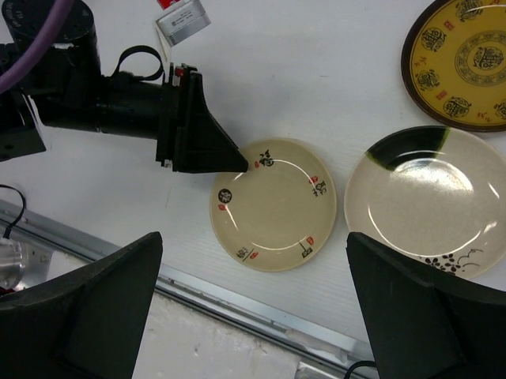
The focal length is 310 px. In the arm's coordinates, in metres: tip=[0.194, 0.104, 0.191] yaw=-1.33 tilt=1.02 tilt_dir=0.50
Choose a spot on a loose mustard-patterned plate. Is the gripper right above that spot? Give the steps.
Loose mustard-patterned plate: at (466, 64)
Going straight down, the gripper lands at: (324, 234)
Offset right in the picture ~ 0.142 m
Offset up in the picture ~ 0.164 m
Picture right, in the arm's axes = (cos(yaw), sin(yaw)) = (cos(-1.33), sin(-1.33)) = (0.238, -0.971)
Picture up, in the arm's axes = (-sin(yaw), cos(yaw)) = (0.971, 0.238)
Move = offset right * picture right + offset up * picture up = 0.142 * (0.238, -0.971) + 0.164 * (0.971, 0.238) = (0.193, -0.099) m
New position = tip + move = (0.194, 0.104) + (0.193, -0.099) = (0.387, 0.005) m
Length of the move = sqrt(0.193**2 + (-0.099)**2) = 0.217 m
Lined up (within 0.02 m)? 0.217 >= 0.02, so no
